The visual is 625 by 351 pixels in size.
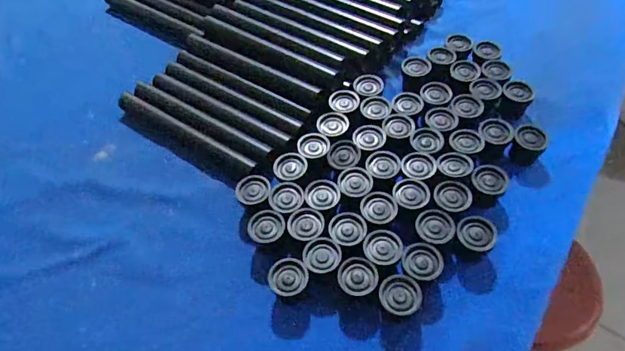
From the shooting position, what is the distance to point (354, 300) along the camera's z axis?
1.317ft

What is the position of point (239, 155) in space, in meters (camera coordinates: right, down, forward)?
(-0.081, -0.022, 0.485)

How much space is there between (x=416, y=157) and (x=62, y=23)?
60.5 centimetres

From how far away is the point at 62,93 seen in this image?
1.996 feet

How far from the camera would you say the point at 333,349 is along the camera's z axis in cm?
38.2

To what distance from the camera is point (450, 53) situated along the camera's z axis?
537 millimetres

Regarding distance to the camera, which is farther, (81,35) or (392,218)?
(81,35)

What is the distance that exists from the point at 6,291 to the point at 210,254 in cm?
20.0

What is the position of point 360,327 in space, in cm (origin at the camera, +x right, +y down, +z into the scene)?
(4.2, 13.5, 39.0)

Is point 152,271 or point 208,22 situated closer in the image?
point 152,271

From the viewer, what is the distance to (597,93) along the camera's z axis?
512mm

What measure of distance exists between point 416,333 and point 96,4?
0.69m

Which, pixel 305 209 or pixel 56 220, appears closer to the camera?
pixel 305 209

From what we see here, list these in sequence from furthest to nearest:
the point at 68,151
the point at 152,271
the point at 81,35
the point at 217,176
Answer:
the point at 81,35, the point at 68,151, the point at 217,176, the point at 152,271

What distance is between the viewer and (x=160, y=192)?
1.597 feet

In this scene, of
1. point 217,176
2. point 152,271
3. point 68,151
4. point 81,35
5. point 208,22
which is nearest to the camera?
point 152,271

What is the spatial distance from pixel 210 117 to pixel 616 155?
1.38 metres

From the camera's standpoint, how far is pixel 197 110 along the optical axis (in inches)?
20.75

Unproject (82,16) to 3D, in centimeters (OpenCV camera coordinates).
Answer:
(-37.2, -25.8, 71.0)

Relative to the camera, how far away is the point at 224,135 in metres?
0.50

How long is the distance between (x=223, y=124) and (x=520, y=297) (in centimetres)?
35.9

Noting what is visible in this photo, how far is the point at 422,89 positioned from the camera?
51.2 centimetres

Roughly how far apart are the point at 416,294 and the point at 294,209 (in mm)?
139
